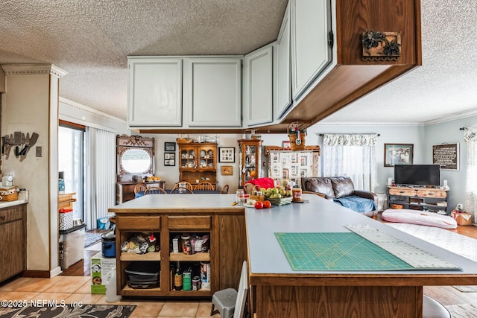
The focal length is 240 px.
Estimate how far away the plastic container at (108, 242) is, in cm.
228.9
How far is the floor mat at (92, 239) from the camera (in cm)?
418.0
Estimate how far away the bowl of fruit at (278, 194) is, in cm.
215.0
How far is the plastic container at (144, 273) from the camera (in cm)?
215.6
